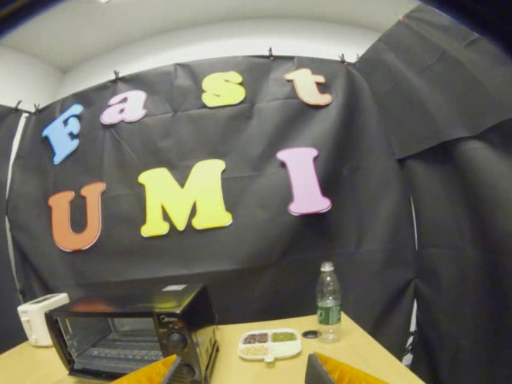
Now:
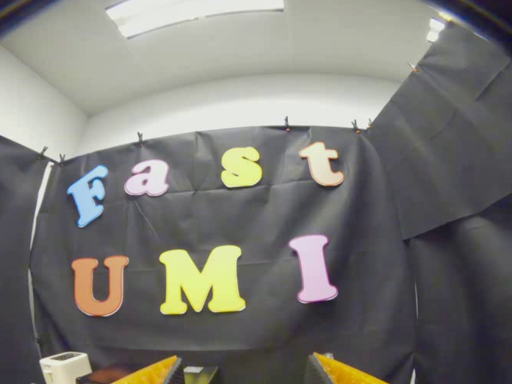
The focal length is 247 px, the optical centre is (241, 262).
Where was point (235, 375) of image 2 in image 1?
[224, 298]
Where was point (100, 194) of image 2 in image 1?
[76, 129]
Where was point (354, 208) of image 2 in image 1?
[345, 129]
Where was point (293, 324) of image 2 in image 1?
[285, 239]
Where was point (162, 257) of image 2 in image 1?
[141, 178]
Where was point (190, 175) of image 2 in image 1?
[169, 100]
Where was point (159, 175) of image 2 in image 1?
[136, 103]
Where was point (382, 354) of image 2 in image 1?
[381, 277]
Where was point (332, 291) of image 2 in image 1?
[325, 203]
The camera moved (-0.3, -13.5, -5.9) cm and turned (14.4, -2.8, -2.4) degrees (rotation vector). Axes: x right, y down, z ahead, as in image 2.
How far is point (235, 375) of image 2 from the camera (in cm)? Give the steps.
In image 1: (224, 298)
Lens distortion: too large to triangulate
Depth by eye: about 89.2 cm
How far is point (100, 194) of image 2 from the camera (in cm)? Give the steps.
In image 1: (76, 129)
Lens distortion: too large to triangulate
Depth by eye: about 107.4 cm
